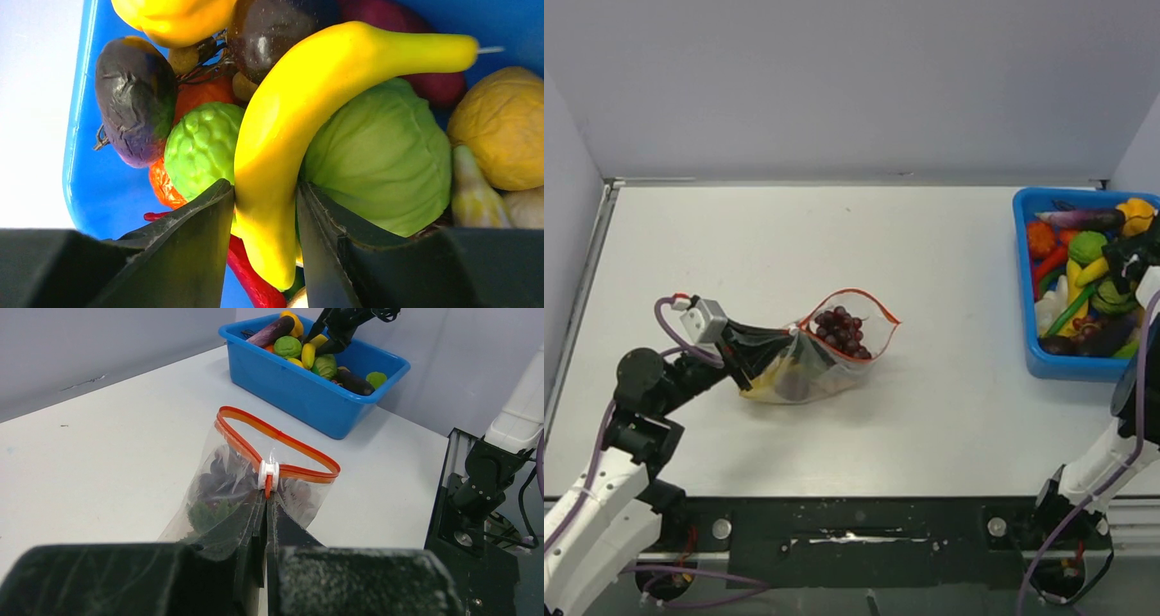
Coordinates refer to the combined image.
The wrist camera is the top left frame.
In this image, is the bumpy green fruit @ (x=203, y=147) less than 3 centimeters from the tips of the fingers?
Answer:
no
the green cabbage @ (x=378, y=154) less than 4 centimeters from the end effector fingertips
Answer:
no
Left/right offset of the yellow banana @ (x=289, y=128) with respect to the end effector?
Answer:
1.0 centimeters right
